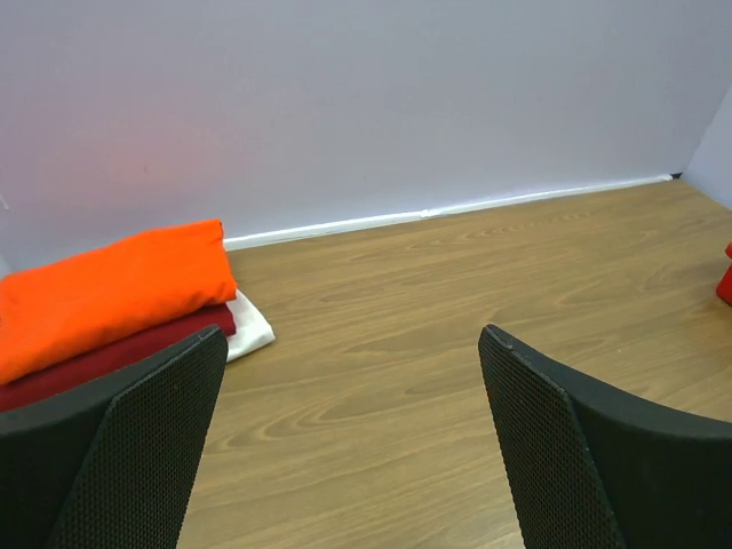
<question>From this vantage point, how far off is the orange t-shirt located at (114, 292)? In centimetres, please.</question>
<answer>45.8 centimetres.</answer>
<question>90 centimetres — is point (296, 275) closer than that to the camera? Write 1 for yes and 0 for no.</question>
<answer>1</answer>
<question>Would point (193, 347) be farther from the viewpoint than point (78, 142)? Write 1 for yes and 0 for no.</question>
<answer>0</answer>
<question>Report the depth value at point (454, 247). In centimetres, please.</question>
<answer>68.4 centimetres.</answer>
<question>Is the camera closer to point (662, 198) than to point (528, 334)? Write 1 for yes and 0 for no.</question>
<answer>0</answer>
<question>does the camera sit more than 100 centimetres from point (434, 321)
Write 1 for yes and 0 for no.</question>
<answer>0</answer>
